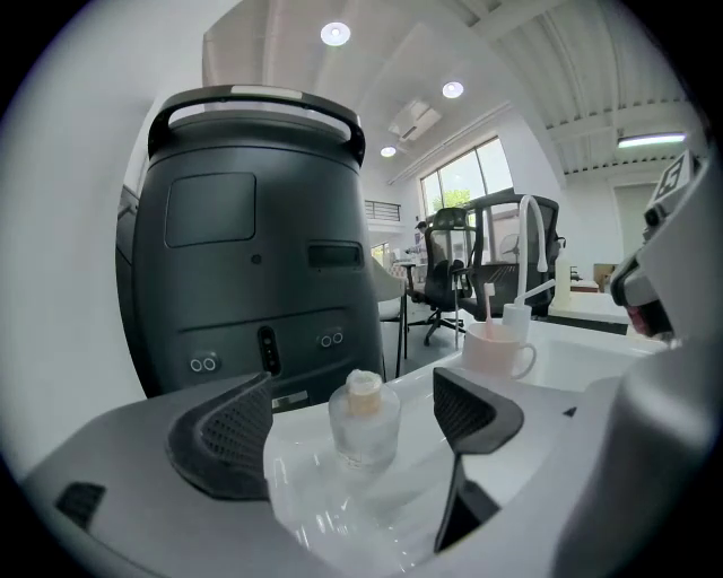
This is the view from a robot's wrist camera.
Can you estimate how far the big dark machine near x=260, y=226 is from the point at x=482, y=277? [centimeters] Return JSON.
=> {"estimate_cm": 93.1}
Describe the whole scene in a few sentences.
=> A wide-angle view looks past two dark gripper fingers at a small clear bottle on a shiny white surface, with a pale pink mug to its right. A large black machine with a handle on top stands to the left. Behind are black mesh office chairs, a tall window and a white room with lit ceiling lamps.
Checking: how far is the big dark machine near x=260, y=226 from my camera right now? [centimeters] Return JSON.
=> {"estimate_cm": 24.1}
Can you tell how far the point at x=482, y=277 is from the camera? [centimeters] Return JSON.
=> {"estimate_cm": 75.3}
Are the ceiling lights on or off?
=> On
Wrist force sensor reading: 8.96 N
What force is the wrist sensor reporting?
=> The wrist sensor is reporting a force of 8.96 N.
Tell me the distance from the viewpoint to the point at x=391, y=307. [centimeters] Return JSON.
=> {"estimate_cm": 95.5}
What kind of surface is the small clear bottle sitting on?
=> A glossy white surface
